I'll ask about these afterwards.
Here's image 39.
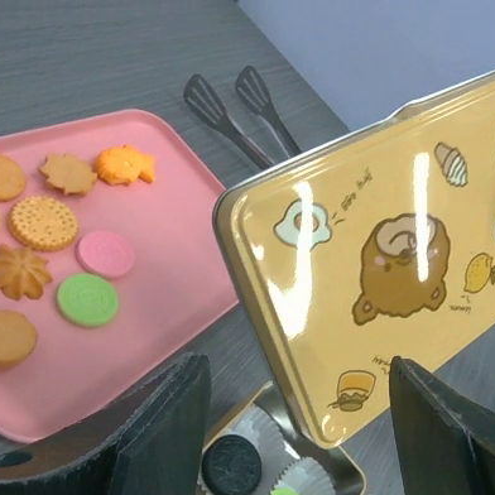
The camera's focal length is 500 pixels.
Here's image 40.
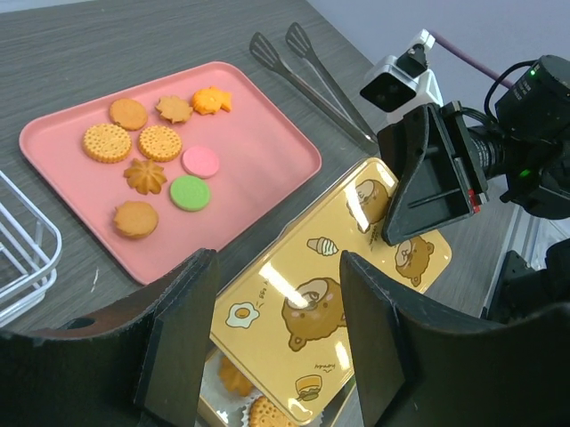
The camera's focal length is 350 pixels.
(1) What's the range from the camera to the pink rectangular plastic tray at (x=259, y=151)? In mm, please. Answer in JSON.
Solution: {"result_mm": 468}
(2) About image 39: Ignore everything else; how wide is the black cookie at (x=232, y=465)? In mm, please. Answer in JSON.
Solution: {"result_mm": 47}
